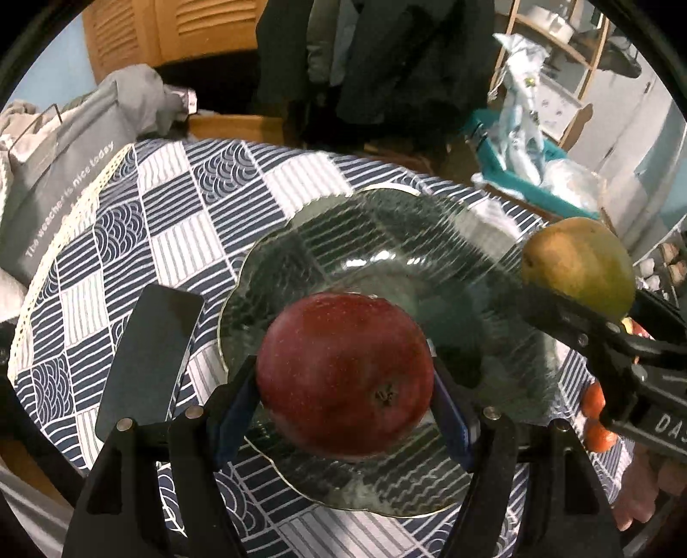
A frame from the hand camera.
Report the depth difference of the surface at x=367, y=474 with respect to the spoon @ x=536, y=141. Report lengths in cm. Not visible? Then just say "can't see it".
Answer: can't see it
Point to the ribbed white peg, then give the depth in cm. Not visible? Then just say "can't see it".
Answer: can't see it
Where in the image do you see a dark phone, and how far from the camera (in cm)? Not visible? Then just say "can't see it".
Answer: x=150, y=356, 17.3cm
Estimate the camera's range to the dark red apple. Report lengths in cm. Not visible? Then just say "can't see it".
Answer: 7.3cm
